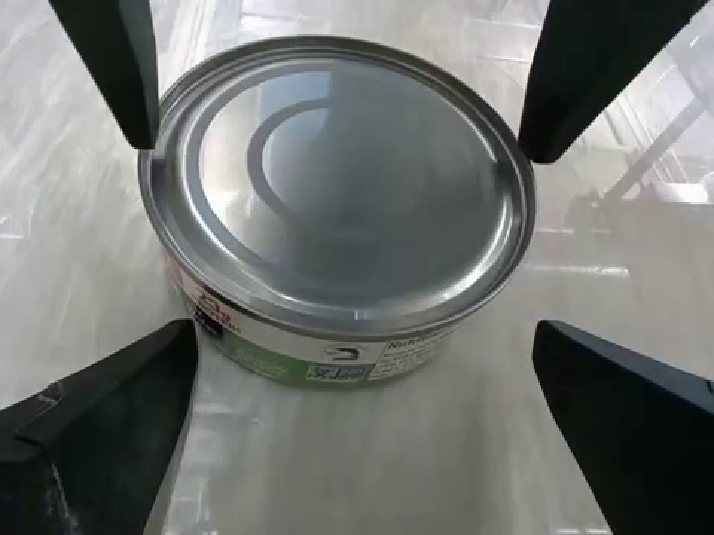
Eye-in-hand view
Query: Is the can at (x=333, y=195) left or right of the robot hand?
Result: left
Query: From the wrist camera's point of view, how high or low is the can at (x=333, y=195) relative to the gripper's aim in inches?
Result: up by 1.4
